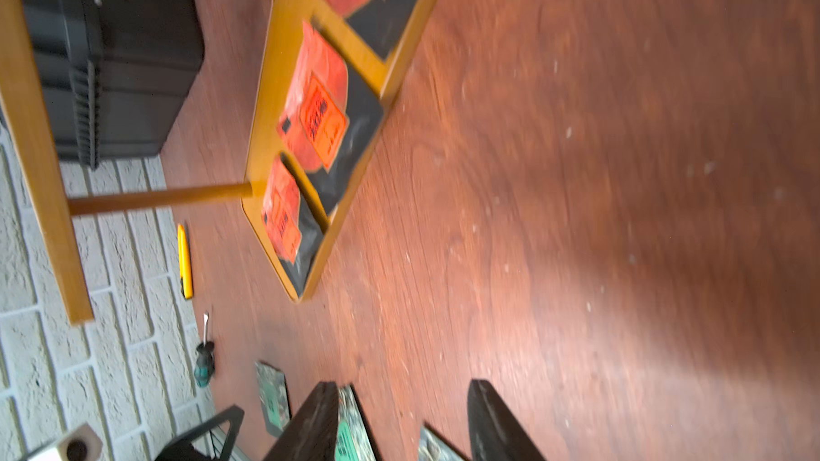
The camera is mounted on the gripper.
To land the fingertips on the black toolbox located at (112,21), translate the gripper 0.283 metres to the left, 0.122 metres up and 0.278 metres forward.
